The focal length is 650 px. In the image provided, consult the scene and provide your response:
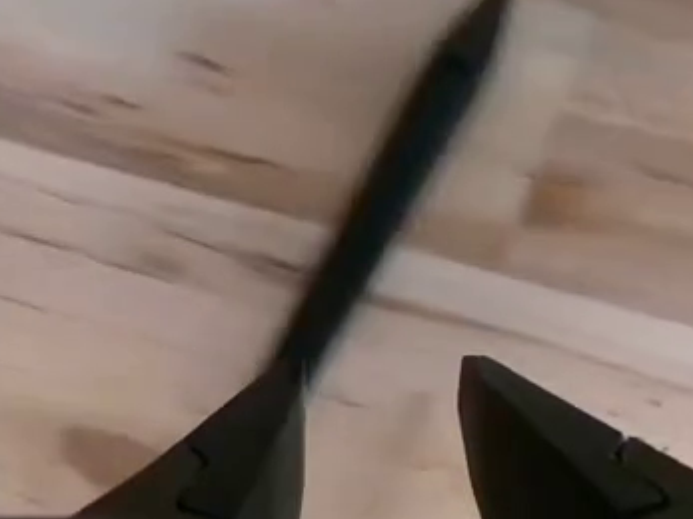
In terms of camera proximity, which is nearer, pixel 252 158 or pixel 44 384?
pixel 252 158

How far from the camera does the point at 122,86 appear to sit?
10.6cm

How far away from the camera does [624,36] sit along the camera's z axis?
0.10m

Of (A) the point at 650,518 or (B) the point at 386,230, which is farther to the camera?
(B) the point at 386,230

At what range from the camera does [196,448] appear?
71 mm

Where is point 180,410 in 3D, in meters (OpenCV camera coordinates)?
(-0.034, 0.031, 0.130)

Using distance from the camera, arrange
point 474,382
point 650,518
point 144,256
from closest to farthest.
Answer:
1. point 650,518
2. point 474,382
3. point 144,256

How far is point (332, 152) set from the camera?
10.8 centimetres

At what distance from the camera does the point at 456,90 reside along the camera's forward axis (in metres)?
0.10

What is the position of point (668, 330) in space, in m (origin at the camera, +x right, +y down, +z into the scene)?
(0.058, 0.013, 0.117)

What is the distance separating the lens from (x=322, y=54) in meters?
0.10

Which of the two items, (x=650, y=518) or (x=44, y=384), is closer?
(x=650, y=518)

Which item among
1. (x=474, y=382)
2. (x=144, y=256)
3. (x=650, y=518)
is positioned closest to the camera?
(x=650, y=518)

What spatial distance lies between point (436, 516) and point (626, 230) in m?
0.07

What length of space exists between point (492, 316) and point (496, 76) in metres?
0.04

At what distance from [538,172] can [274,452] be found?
64mm

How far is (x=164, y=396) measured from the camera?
12.9cm

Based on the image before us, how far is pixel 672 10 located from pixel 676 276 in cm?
4.4

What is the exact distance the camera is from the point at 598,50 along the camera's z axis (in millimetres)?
99

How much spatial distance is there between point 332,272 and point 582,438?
5.4 centimetres

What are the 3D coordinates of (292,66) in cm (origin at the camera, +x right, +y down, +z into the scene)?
(-0.9, -3.0, 10.3)

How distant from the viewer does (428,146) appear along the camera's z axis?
10.6cm

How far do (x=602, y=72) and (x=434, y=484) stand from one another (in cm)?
8.5
